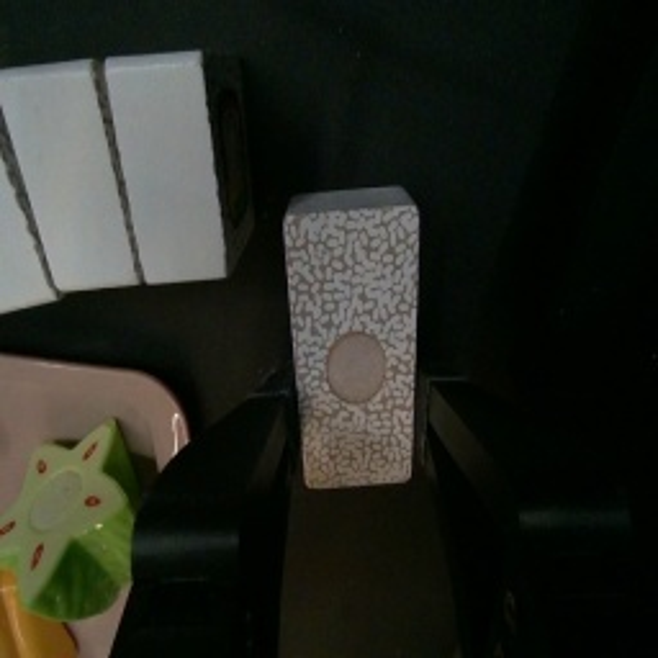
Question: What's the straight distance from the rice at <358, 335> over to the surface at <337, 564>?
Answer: around 9.8cm

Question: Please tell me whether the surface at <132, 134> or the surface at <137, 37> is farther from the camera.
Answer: the surface at <137, 37>

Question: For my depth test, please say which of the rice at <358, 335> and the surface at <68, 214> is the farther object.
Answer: the rice at <358, 335>

